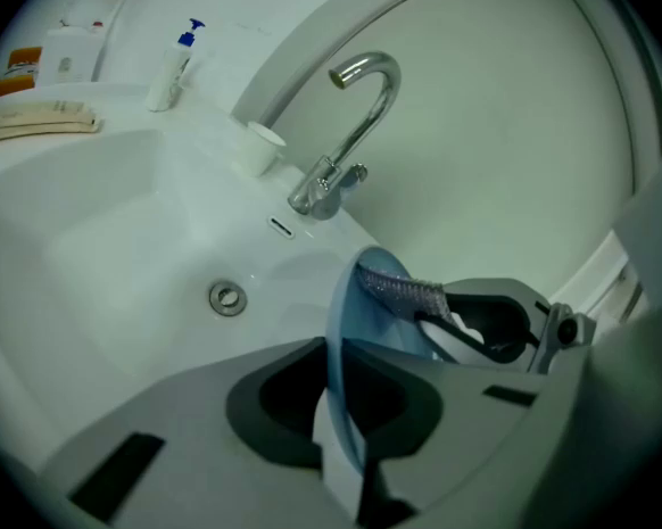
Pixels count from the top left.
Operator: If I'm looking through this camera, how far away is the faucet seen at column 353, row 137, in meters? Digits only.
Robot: 0.224
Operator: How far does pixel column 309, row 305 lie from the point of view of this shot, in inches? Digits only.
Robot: 13.6
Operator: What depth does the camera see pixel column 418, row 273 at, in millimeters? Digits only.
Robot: 590
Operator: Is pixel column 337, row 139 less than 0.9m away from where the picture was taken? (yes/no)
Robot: yes
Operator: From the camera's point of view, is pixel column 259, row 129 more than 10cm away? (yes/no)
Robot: yes
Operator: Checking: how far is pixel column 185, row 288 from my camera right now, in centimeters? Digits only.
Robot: 22.5
